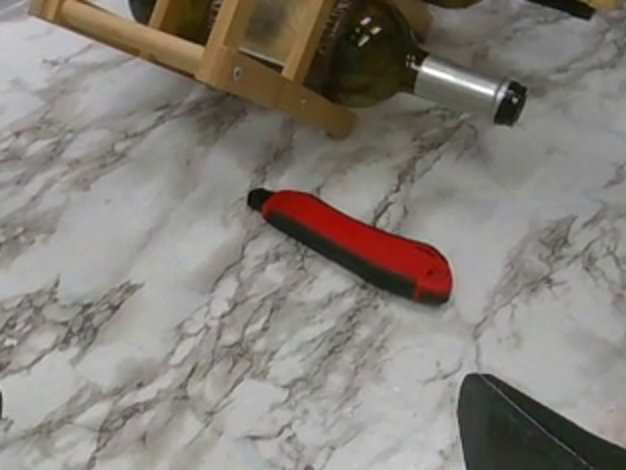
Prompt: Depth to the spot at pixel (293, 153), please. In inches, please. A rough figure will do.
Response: 24 in

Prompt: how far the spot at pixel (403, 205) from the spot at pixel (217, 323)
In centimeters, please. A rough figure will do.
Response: 17 cm

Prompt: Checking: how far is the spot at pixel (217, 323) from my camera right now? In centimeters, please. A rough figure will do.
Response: 50 cm

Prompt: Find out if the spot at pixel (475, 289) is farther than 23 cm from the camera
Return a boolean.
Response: true

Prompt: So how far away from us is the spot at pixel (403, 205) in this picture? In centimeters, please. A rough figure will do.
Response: 57 cm

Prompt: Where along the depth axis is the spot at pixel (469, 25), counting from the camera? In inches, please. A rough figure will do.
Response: 28 in

